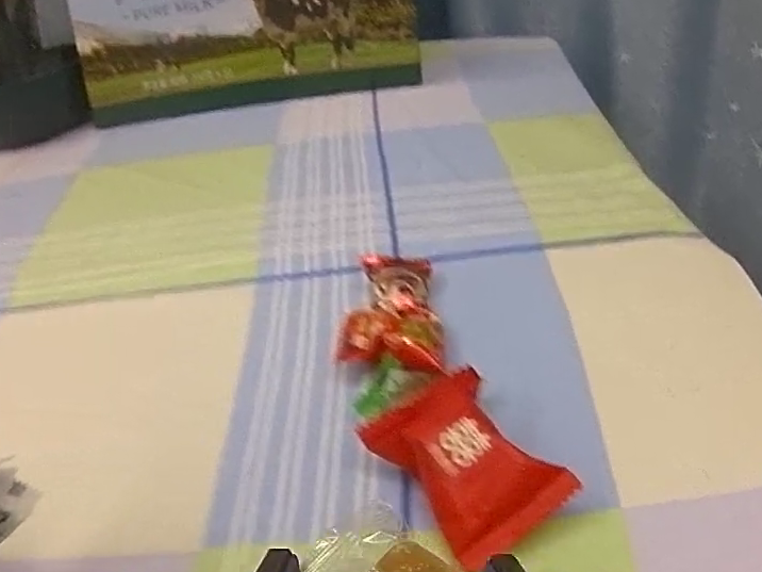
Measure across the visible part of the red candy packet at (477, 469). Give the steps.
Real size ≈ 6.2 cm
Edges: (417, 395), (527, 531)
Apparent size = √((527 - 417)² + (531 - 395)²) = 175 px
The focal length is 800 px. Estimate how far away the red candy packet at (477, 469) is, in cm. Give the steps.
Distance from the camera = focal length · real size / apparent size = 800 · 6.2 / 175 = 28.3 cm
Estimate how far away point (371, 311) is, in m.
0.350
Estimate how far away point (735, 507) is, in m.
0.266
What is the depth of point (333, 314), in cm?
37.9
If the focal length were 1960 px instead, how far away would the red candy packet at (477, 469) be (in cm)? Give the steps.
Distance from the camera = focal length · real size / apparent size = 1960 · 6.2 / 175 = 69.4 cm
